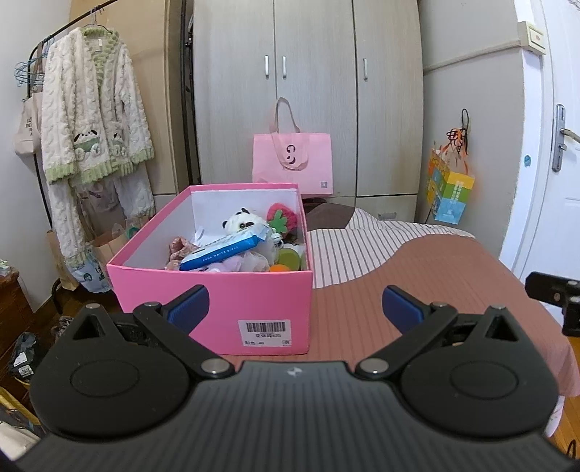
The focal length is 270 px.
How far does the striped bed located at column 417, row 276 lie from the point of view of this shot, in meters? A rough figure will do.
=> 0.39m
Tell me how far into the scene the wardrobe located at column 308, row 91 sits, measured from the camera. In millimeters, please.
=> 1040mm
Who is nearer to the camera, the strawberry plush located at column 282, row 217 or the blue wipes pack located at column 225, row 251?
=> The blue wipes pack
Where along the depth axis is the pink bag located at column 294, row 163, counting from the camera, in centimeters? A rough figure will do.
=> 104cm
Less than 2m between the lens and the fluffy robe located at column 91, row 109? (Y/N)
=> Y
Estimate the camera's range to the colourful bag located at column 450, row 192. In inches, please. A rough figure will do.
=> 32in
